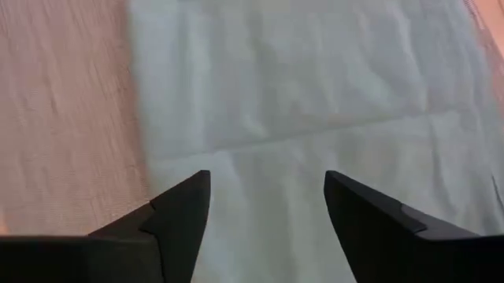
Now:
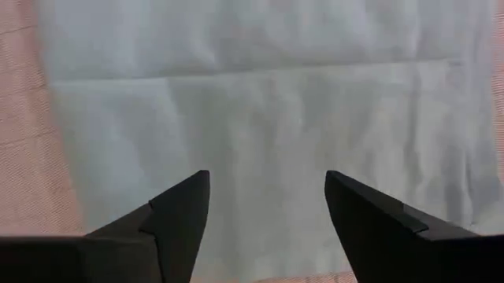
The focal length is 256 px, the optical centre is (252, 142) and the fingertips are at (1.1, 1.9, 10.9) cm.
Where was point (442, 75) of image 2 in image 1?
[455, 121]
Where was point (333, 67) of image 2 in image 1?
[359, 125]
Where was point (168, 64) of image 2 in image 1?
[228, 138]
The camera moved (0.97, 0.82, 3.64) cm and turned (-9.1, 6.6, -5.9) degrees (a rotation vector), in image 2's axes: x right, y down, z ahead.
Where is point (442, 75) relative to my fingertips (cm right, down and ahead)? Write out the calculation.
Same point in image 1: (455, 121)
Lens distortion: small
Corrected for the turn = (455, 121) rotated by (9.1, -6.6, 5.9) degrees = (417, 101)
Parallax in y = 101 − 75 = 26 px
Pixels from centre = 101 − 142 = -41 px
Depth = (focal length × move down − pixels from centre × move ahead) ÷ parallax = (256 × 0.82 − (-41) × 3.64) ÷ 26 = (209.92 − (-149.24)) ÷ 26 = 359.16 ÷ 26 = 13.8 cm
Right of the camera ≈ 10.4 cm
Down from the camera ≈ -3.7 cm
From the fingertips = (right, down, depth) − fingertips = (10.4, -3.7, 13.8) − (1.1, 1.9, 10.9) = (9.3, -5.6, 2.9) cm
Is that point where the fingertips would close? no
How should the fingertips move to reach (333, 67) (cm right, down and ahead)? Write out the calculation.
Same point in image 1: (359, 125)
Lens distortion: small
Corrected for the turn = (359, 125) rotated by (9.1, -6.6, 5.9) degrees = (331, 94)
Parallax in y = 94 − 67 = 27 px
Pixels from centre = 94 − 142 = -48 px
Depth = (focal length × move down − pixels from centre × move ahead) ÷ parallax = (256 × 0.82 − (-48) × 3.64) ÷ 27 = (209.92 − (-174.72)) ÷ 27 = 384.64 ÷ 27 = 14.2 cm
Right of the camera = (x − centre x) × depth ÷ focal length = (333 − 252) × 14.2 ÷ 256 = 4.5 cm
Down from the camera = (y − centre y) × depth ÷ focal length = (67 − 142) × 14.2 ÷ 256 = -4.2 cm
From the fingertips = (right, down, depth) − fingertips = (4.5, -4.2, 14.2) − (1.1, 1.9, 10.9) = (3.4, -6.1, 3.3) cm
Is that point where the fingertips would close? no
